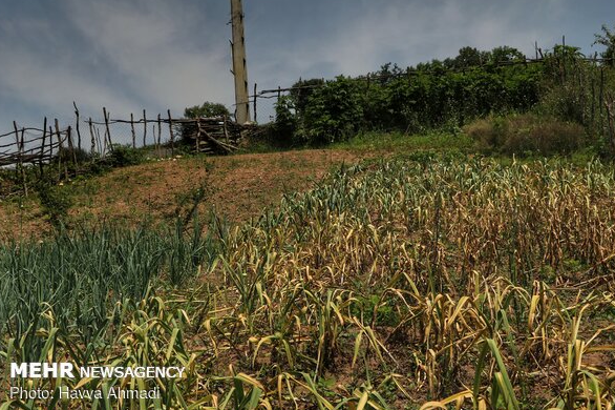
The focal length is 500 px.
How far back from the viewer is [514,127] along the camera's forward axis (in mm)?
11576

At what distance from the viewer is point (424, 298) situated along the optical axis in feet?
10.7

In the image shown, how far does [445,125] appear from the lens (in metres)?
16.5

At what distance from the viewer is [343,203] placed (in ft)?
20.8

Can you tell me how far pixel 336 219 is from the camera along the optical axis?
17.9ft

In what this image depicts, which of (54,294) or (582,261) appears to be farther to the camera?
(582,261)

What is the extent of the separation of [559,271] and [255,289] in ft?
9.15

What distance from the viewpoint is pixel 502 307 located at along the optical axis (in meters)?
2.89

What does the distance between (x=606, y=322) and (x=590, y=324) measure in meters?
0.16

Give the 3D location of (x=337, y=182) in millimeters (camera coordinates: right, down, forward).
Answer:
(480, -362, 8079)

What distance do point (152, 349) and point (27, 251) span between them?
316cm

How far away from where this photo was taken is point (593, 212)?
15.2 ft

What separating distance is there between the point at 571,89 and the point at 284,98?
9.53m

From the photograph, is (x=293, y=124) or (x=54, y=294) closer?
(x=54, y=294)

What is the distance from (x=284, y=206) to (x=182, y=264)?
78.5 inches

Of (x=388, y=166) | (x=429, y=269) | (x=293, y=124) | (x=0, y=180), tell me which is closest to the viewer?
(x=429, y=269)

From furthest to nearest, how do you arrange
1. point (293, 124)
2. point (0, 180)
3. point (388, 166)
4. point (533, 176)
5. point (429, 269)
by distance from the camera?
point (293, 124)
point (0, 180)
point (388, 166)
point (533, 176)
point (429, 269)

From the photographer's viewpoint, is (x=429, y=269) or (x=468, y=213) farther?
(x=468, y=213)

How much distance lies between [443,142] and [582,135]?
412 centimetres

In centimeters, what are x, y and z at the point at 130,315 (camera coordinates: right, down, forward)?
(-131, 82, 376)

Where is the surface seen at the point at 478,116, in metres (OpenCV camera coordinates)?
(5.60, -2.91, 16.48)

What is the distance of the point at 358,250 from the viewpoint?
189 inches

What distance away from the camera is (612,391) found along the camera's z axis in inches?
76.1
